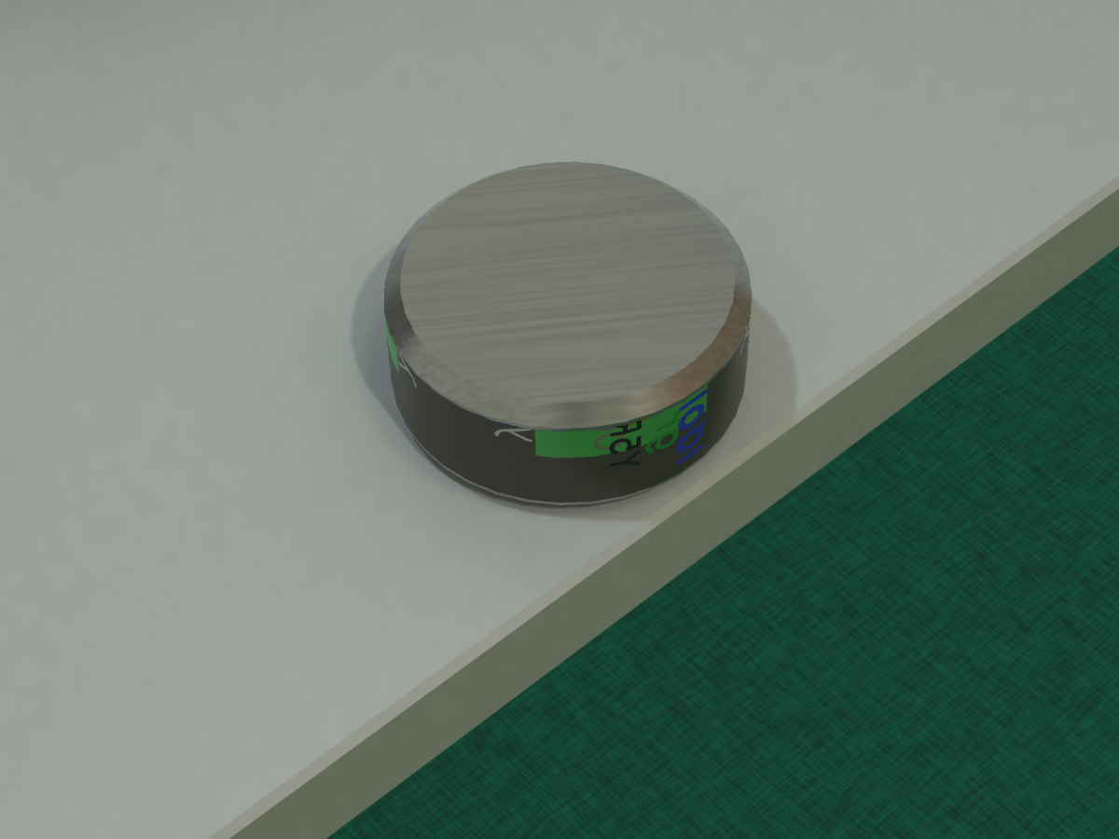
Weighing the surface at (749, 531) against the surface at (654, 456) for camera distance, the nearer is the surface at (654, 456).
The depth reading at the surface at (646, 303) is 50.9 cm.
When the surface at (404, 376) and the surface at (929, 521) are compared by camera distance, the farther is the surface at (929, 521).
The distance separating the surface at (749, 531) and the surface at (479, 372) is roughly 92.7 cm.
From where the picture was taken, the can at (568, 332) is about 50.4 cm away.
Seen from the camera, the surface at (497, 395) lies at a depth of 49.2 cm.
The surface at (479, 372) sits 49.6 cm from the camera.
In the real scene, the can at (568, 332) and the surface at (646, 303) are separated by 2.0 cm, point to point.
